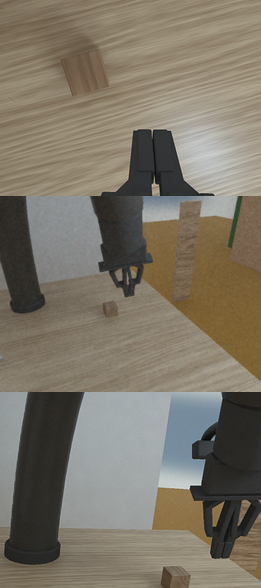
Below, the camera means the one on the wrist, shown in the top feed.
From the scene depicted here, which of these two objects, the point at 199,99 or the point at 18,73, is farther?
the point at 199,99

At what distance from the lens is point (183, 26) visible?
191 mm

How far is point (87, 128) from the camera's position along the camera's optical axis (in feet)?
0.675

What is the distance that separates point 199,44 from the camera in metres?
0.197

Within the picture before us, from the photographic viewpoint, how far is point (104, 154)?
215 mm

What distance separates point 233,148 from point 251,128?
2.9cm

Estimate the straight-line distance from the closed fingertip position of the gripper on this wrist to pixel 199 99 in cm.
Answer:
9.8

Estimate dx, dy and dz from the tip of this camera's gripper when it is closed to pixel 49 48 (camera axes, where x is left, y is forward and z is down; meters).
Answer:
(0.087, 0.051, -0.069)

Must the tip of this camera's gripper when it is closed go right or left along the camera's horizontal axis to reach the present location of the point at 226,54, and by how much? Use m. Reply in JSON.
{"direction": "right", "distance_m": 0.081}

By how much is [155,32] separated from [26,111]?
0.466ft

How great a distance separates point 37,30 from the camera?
0.180 m

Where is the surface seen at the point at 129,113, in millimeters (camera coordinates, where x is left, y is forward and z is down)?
(1, 206, 15)

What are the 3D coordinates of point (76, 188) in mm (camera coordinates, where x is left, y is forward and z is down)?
(57, 221, 97)

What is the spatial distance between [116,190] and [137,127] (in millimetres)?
76

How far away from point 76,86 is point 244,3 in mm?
171

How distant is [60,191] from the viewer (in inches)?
8.65

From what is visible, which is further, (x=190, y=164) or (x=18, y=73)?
(x=190, y=164)

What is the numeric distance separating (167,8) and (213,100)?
10.1 cm

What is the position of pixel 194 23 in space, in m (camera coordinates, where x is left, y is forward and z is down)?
(-0.059, 0.192, -0.069)

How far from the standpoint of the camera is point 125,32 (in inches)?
7.39

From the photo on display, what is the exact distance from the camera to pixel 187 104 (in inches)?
8.28

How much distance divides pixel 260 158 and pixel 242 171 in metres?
0.025

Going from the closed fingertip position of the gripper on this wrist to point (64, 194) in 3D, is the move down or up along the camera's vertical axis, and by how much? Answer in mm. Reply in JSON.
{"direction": "down", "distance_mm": 79}

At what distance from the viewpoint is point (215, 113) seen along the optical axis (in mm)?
216
